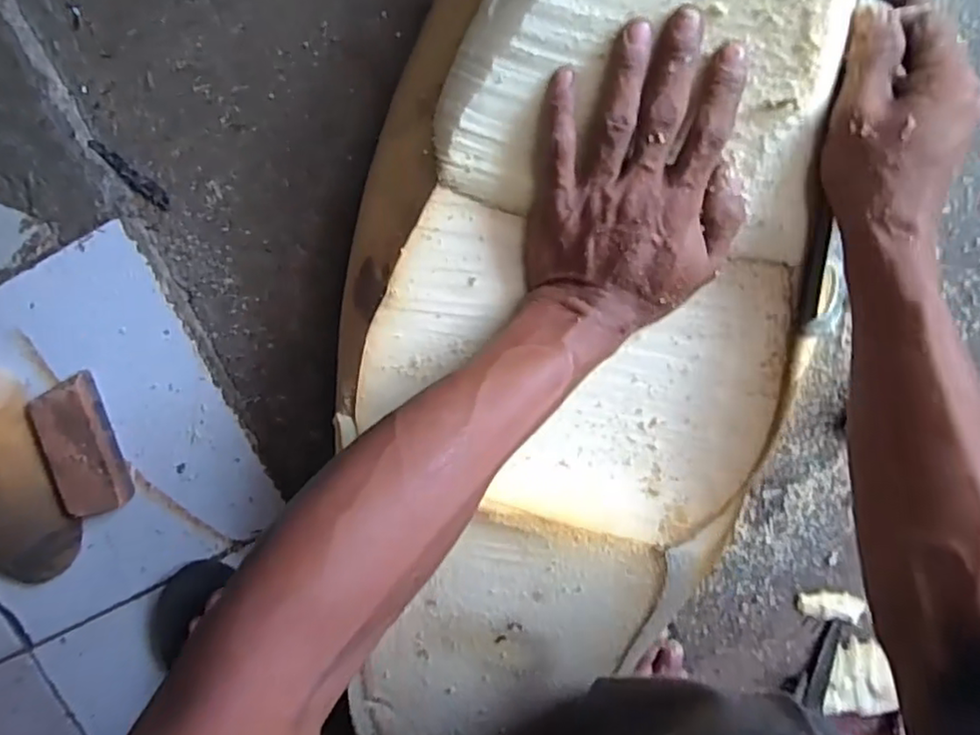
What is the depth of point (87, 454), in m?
0.536
